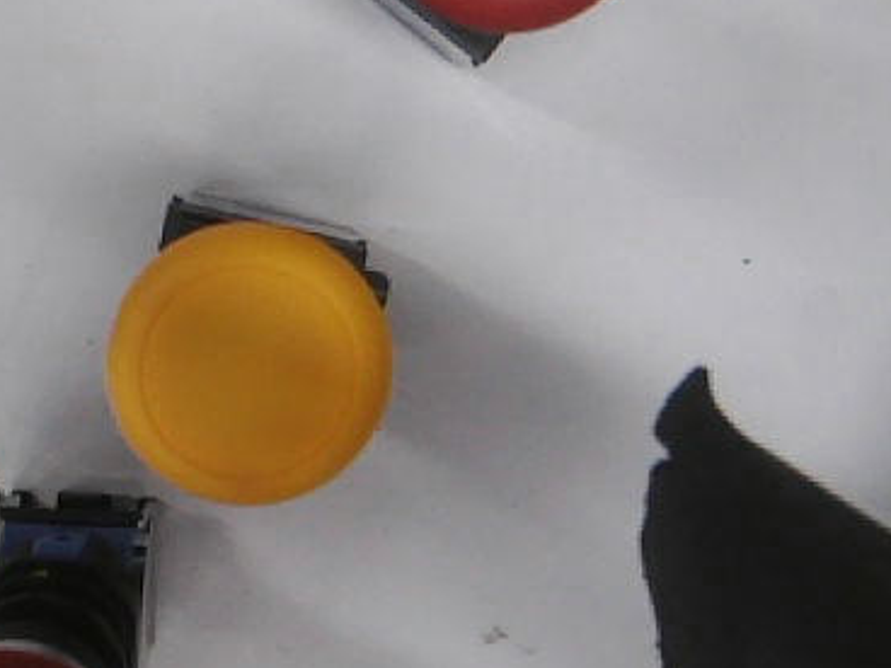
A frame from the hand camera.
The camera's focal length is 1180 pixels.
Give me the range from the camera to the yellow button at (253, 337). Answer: It's 16 centimeters away.
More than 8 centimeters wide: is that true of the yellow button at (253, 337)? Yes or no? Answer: no
